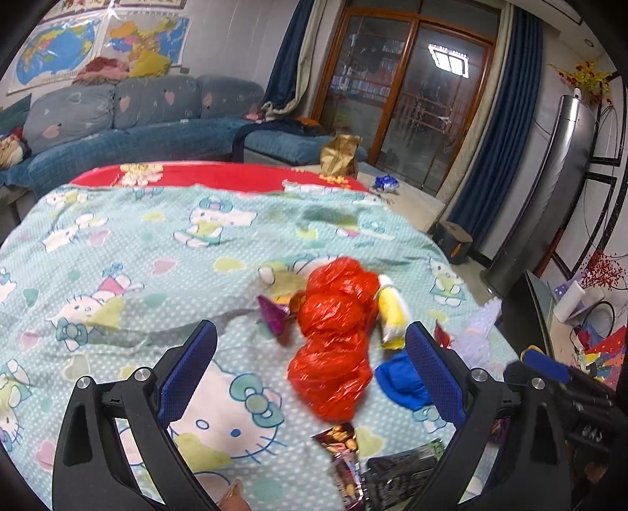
**Question:** Estimate the distance between the camera and the surface at (x=144, y=209). (Unit: cm)
**Answer:** 29.7 centimeters from the camera.

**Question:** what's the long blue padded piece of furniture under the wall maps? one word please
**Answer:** sofa

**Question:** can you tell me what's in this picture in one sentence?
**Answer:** a gripper reaches over a table with a cartoon cat tablecloth, holding a tied-up red plastic bag, wrappers and other small items, in a living room with a blue sofa and curtains.

